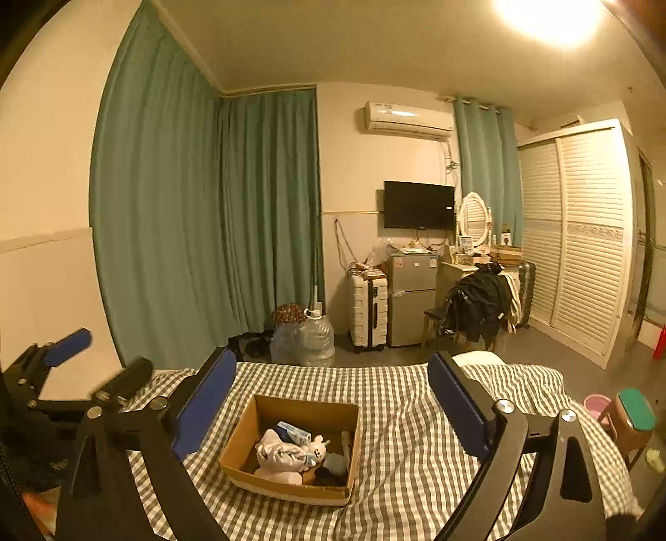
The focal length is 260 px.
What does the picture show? A bedroom seen from behind gripper jaws, with a box of small items on a checked bedspread and furniture along the far wall.
By what amount is the spot at pixel [363, 86] deeper than the open cardboard box at [240, 443]? 1.63 m
Tell me whether the blue-white packet at [294, 433] is closer to the camera than the spot at pixel [410, 351]. Yes
Distance from camera to the spot at pixel [292, 154] minus distance to the small white bunny toy at [317, 446]: what is it? 1.75 m
How distant is the spot at pixel [405, 222] from the blue-white packet at [294, 433]? 2.11 m
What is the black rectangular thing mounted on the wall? a television
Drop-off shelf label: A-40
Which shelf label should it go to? It should go to the shelf labelled A-40.
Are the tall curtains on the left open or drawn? drawn shut
